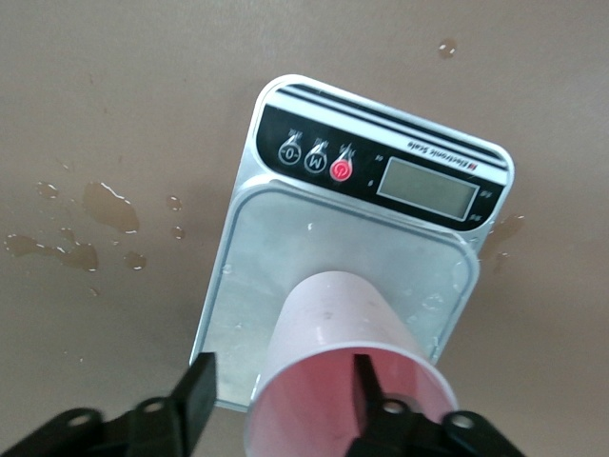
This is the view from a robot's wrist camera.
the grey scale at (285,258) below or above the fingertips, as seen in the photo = above
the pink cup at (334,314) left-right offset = 0.022 meters to the right
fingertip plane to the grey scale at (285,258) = 0.043 meters
